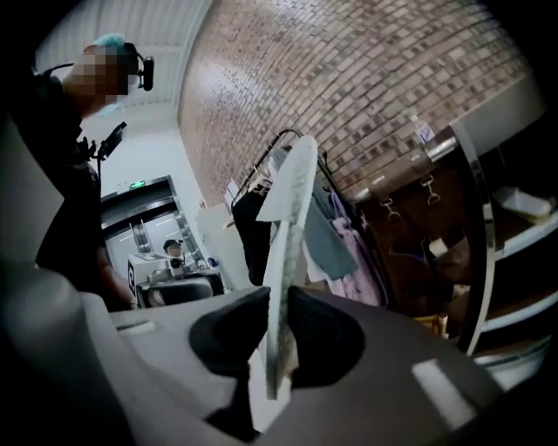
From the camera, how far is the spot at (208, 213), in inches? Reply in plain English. The estimated depth of the spot at (208, 213) from the camera is 68.1in.
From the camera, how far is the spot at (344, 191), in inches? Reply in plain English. The estimated depth of the spot at (344, 191) from the camera is 28.7in.
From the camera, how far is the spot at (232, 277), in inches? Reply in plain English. The estimated depth of the spot at (232, 277) from the camera is 64.8in.
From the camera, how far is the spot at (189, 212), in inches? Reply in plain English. The estimated depth of the spot at (189, 212) from the camera is 92.9in.
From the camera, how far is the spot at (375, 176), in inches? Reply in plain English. The estimated depth of the spot at (375, 176) from the camera is 22.9in.
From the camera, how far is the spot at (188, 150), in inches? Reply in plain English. The estimated depth of the spot at (188, 150) from the camera is 95.0in.
